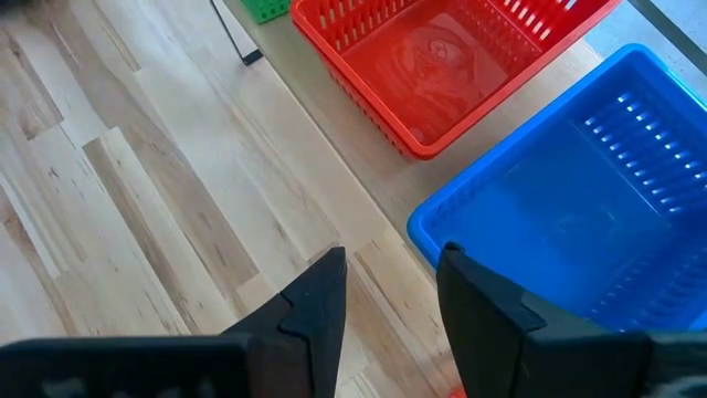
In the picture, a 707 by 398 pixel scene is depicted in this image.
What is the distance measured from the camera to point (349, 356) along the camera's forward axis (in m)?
0.352

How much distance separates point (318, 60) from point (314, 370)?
23.3 cm

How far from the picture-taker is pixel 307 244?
374mm

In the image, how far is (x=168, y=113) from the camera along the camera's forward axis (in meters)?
0.402

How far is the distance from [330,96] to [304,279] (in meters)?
0.190

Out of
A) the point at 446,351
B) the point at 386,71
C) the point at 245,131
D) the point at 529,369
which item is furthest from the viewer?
the point at 245,131

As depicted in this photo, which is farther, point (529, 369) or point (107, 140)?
point (107, 140)

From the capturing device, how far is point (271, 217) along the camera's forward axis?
380mm

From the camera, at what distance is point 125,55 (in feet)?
1.364

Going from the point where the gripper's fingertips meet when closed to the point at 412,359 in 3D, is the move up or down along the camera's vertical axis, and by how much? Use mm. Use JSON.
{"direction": "down", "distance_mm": 139}

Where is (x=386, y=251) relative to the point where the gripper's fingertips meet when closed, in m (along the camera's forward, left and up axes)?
(0.266, -0.017, -0.035)

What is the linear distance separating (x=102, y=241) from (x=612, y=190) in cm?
45.6

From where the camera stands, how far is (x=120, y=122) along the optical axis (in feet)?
1.306

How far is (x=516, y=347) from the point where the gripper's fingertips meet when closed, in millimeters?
50

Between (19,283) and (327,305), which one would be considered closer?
(327,305)

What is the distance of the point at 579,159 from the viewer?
0.228 meters

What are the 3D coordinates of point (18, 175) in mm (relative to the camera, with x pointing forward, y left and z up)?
(383, 370, 28)

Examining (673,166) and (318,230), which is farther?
(318,230)

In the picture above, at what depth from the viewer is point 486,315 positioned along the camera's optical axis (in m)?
0.073

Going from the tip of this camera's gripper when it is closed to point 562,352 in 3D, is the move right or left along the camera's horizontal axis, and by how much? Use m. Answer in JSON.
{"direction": "right", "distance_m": 0.019}

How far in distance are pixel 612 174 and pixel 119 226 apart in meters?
0.442

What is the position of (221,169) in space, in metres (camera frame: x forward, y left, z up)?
(0.389, 0.151, 0.034)

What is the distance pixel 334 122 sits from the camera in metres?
0.245

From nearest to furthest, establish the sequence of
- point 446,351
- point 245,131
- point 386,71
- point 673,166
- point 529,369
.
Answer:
point 529,369
point 673,166
point 386,71
point 446,351
point 245,131

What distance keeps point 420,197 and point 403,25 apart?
0.416 ft

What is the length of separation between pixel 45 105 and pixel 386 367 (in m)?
0.471

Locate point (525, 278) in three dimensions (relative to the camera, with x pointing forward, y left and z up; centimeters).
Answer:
(21.2, -9.9, -4.6)
